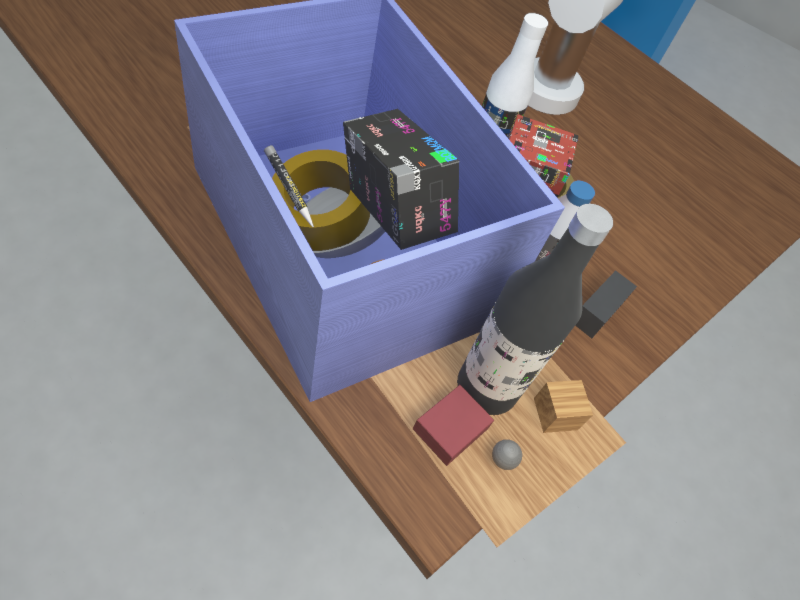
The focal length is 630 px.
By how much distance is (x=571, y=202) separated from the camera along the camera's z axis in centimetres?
73.8

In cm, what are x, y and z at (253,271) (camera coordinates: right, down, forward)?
(-17.1, -3.3, 73.4)

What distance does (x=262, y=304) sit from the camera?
29.53 inches

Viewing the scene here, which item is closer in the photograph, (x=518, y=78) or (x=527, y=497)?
(x=527, y=497)

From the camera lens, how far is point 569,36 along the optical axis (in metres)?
0.96

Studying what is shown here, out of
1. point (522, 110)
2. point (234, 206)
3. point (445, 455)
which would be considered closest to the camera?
point (445, 455)

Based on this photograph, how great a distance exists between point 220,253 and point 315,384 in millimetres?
235

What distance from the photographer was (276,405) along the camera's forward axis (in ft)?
5.20

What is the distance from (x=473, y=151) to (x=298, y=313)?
0.27 m

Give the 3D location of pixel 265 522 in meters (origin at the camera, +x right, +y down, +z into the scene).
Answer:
(-0.305, 0.505, 1.425)

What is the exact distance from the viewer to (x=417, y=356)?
744 millimetres

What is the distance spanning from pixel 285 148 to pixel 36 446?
1018mm

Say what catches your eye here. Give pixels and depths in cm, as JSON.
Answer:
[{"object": "marker", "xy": [287, 182], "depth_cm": 66.5}, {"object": "ball", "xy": [507, 454], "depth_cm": 66.5}]

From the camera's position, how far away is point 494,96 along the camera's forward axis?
2.781 ft

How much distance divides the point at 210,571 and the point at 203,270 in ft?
2.85

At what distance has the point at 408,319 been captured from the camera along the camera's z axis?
2.118ft

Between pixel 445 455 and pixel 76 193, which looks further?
pixel 76 193

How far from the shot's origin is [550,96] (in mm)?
1023
